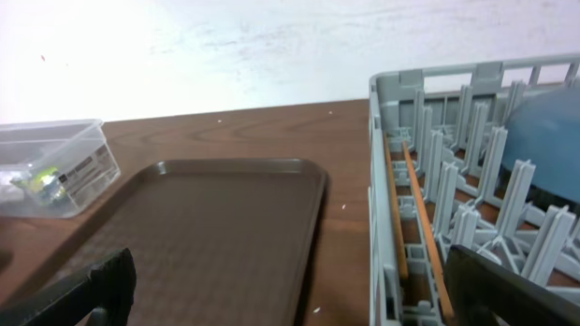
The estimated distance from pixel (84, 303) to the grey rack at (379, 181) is 0.192 meters.
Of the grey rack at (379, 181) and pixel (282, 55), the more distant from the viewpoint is pixel (282, 55).
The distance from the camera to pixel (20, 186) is 0.399 meters.
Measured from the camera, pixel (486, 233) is 0.270 meters away.
